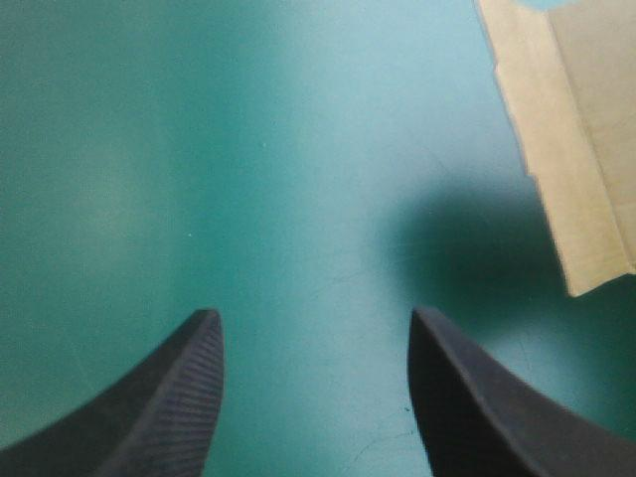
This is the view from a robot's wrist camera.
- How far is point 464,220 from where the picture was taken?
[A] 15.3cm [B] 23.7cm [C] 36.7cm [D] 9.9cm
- C
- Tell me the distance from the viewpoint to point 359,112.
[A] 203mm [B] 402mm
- B
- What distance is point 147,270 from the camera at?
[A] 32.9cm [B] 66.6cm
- A
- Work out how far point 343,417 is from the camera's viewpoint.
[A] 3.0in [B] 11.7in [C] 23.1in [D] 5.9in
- B
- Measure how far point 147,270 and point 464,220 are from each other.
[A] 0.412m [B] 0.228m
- B
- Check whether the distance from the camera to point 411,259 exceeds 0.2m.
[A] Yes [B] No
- A
